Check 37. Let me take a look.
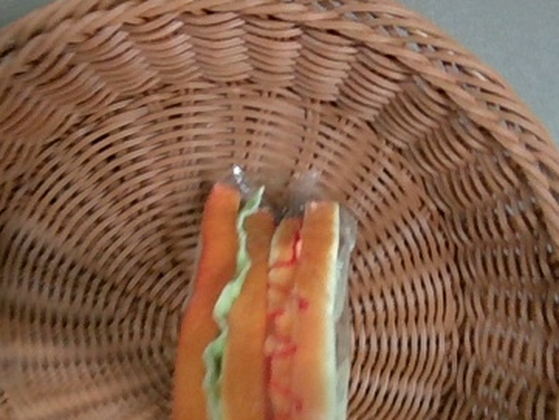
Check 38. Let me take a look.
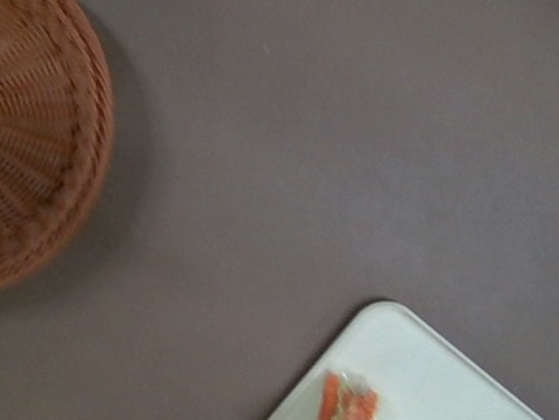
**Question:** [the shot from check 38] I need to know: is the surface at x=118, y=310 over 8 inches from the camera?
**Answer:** Yes

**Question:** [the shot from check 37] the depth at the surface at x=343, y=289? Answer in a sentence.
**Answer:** The range from the camera to the surface at x=343, y=289 is 8.3 inches.

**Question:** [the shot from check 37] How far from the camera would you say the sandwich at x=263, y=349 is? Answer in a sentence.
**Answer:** Measured from the camera, the sandwich at x=263, y=349 is 6.8 inches away.

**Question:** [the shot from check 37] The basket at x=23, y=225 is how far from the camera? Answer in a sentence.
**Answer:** The basket at x=23, y=225 has a depth from the camera of 9.7 inches.

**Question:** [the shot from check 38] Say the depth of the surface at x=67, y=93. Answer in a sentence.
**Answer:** The surface at x=67, y=93 sits 19.4 inches from the camera.

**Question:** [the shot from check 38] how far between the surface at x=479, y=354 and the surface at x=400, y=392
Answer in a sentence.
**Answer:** The estimated distance from the surface at x=400, y=392 to the surface at x=479, y=354 is 3.2 inches.

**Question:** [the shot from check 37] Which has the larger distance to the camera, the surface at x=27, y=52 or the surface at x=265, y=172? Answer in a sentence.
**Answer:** When the surface at x=27, y=52 and the surface at x=265, y=172 are compared by camera distance, the farther is the surface at x=265, y=172.

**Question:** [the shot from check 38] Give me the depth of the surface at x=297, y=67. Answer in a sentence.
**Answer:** The estimated depth of the surface at x=297, y=67 from the camera is 20.6 inches.

